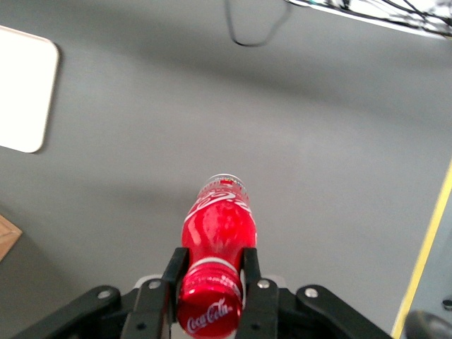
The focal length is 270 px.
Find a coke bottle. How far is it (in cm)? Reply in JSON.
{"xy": [219, 226], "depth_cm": 15.2}
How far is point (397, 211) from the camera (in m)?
0.653
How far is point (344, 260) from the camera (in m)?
0.669
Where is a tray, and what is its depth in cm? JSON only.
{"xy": [25, 88], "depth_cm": 62.7}
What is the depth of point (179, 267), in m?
0.130
